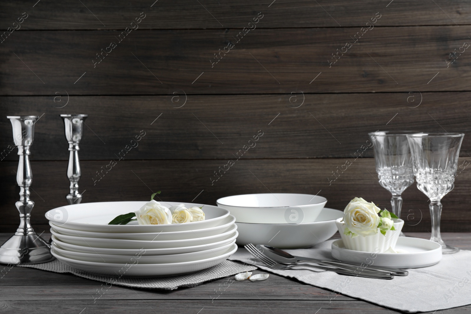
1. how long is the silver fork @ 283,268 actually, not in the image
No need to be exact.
around 8 inches
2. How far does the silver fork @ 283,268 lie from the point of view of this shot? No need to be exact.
around 32 inches
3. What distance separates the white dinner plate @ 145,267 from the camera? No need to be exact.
around 29 inches
